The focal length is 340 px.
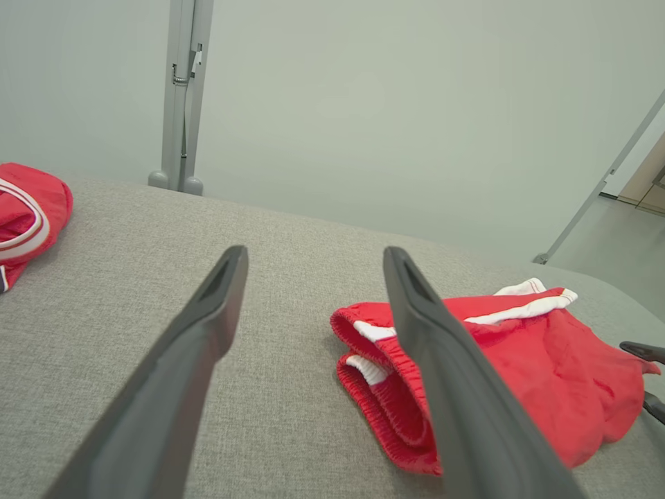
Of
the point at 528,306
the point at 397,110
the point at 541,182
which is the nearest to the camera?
the point at 528,306

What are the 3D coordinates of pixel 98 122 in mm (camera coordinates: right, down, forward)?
(-414, -225, 551)

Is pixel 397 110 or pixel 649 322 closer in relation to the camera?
pixel 649 322

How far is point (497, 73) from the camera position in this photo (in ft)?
2.07

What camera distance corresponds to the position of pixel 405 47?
580 mm

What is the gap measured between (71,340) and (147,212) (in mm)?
162

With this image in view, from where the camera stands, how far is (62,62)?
490 mm

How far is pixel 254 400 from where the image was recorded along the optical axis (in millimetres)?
194

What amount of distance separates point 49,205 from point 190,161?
429mm

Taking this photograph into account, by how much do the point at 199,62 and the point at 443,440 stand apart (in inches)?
25.11

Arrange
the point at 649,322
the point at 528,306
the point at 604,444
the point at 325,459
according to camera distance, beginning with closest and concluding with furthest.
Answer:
the point at 325,459, the point at 604,444, the point at 528,306, the point at 649,322

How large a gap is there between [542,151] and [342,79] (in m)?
0.46

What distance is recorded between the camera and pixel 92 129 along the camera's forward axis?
0.56 m

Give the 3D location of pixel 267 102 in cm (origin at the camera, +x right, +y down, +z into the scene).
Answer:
(-11.7, -26.6, 59.6)

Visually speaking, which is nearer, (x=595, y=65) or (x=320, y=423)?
(x=320, y=423)

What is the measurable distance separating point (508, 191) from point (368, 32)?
0.47m

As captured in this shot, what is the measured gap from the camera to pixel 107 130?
1.844ft

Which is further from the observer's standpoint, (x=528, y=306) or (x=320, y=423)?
(x=528, y=306)

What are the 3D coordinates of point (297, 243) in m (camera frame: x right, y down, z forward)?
(-0.036, -0.006, 0.351)

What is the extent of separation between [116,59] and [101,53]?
0.02 meters

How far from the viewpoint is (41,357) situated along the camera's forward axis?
170 millimetres

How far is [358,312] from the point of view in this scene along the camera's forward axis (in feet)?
0.75

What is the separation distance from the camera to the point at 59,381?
0.541 ft
